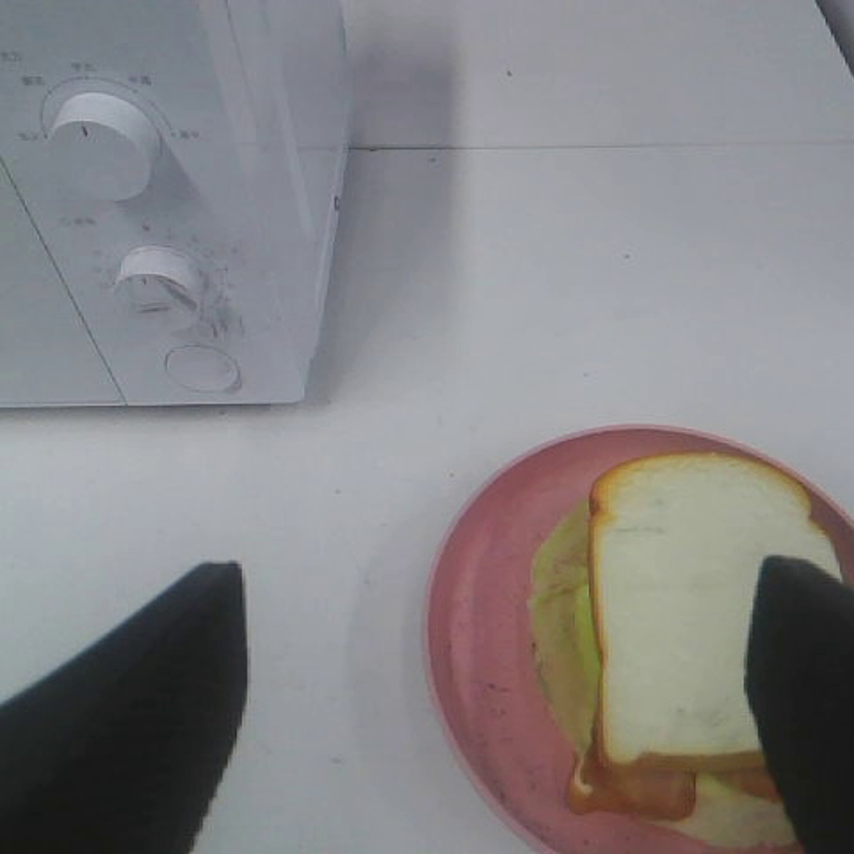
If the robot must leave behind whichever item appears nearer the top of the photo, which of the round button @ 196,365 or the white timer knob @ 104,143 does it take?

the round button

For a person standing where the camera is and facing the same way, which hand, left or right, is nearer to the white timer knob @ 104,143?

left

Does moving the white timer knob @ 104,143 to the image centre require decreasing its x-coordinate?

no

